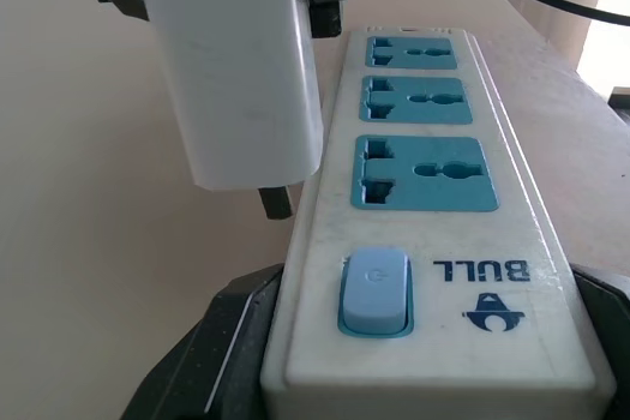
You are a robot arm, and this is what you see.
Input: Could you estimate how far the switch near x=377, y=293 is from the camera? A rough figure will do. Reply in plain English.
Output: Estimated at 3 inches.
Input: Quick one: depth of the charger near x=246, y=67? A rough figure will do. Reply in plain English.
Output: Estimated at 3 inches.
